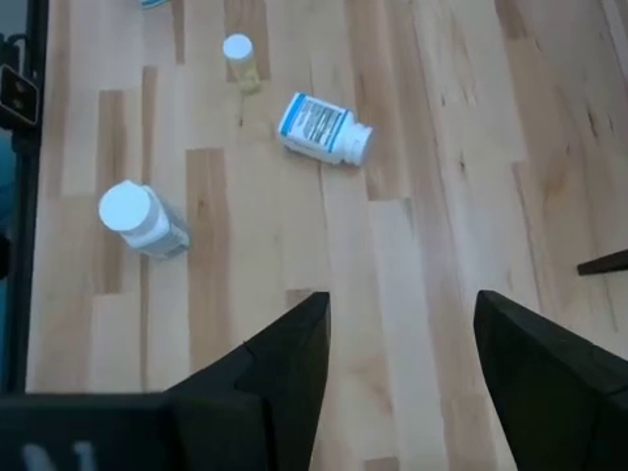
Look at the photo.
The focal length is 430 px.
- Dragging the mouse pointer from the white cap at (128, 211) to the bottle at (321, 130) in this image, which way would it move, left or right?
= right
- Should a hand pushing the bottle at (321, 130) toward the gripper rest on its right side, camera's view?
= no
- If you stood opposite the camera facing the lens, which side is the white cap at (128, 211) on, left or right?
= right
